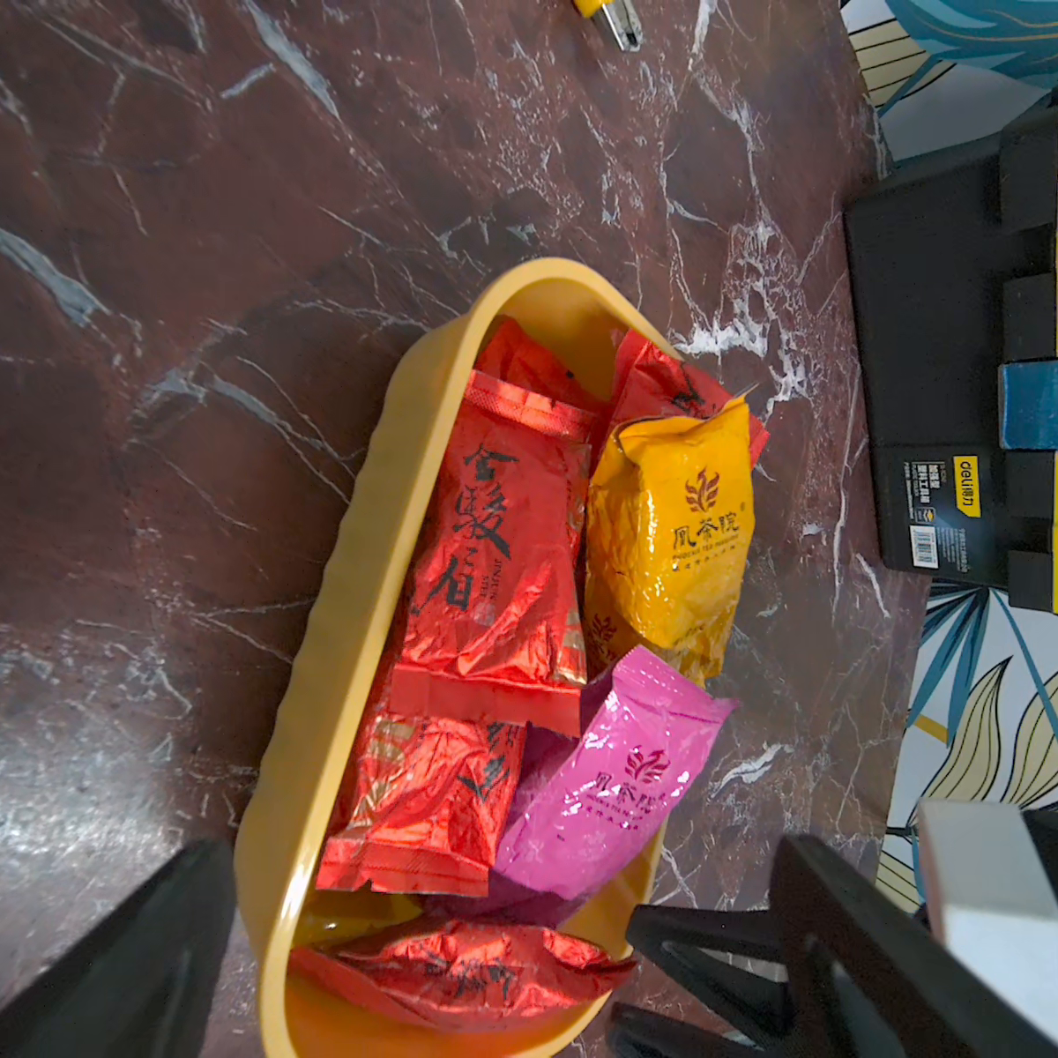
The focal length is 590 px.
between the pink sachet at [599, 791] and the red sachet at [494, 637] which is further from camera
pink sachet
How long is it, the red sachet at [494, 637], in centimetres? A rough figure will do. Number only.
10
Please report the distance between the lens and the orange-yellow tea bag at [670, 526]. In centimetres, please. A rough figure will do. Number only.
18
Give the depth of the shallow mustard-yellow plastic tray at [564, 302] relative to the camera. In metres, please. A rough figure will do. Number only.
0.20
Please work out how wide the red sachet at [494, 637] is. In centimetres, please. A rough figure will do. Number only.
4
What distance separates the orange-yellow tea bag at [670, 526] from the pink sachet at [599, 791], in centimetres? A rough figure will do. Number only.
8
